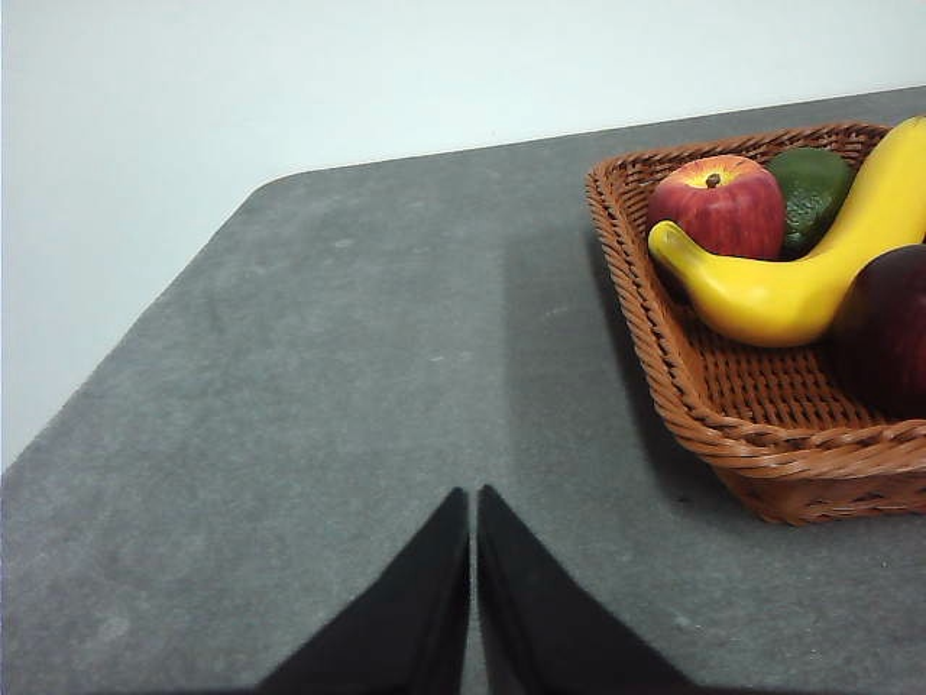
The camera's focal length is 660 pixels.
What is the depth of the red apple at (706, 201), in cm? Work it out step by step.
Real size ~ 6.6 cm
Endpoints: (651, 195), (784, 211)
Size in the image = sqrt((784 - 651)**2 + (211 - 195)**2) = 134 px
Depth = focal length * real size / size in the image = 660 * 6.6 / 134 = 32.5 cm
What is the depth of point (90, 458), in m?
0.343
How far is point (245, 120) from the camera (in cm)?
68.7
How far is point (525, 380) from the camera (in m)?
0.346
